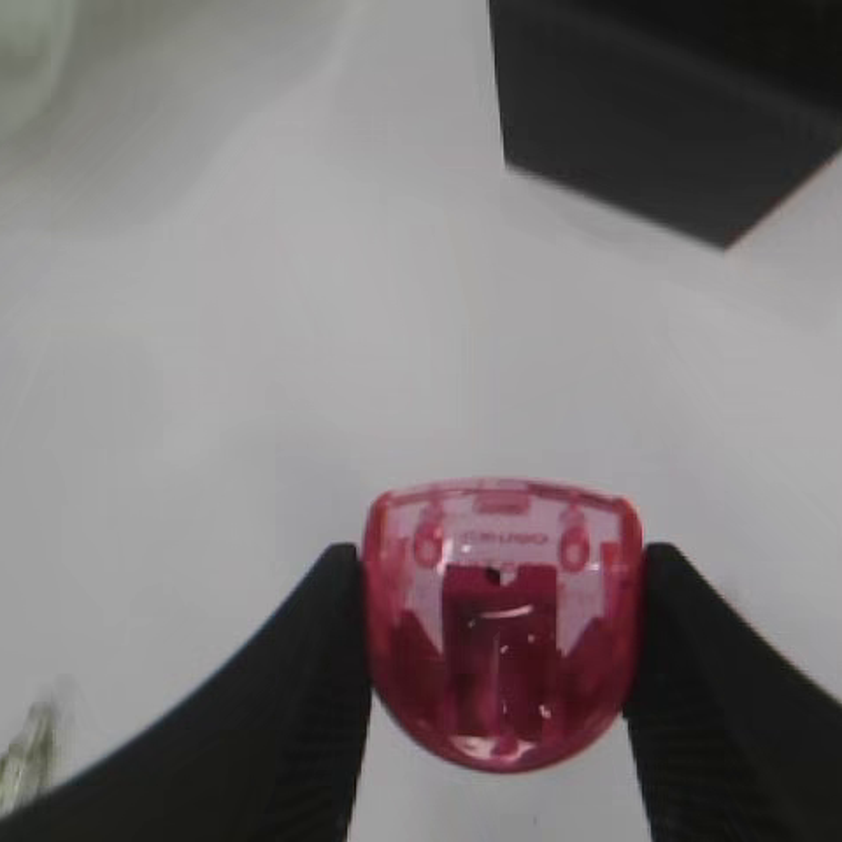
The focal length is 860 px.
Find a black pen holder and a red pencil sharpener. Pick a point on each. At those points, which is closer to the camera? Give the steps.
Black pen holder: pixel (693, 106), depth ≈ 17.7 cm
Red pencil sharpener: pixel (504, 614), depth ≈ 11.0 cm
Compare the depths: 11.0 < 17.7
Closer: red pencil sharpener
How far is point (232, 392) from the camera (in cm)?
25.4
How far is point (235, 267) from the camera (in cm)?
25.4
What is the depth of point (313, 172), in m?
0.252
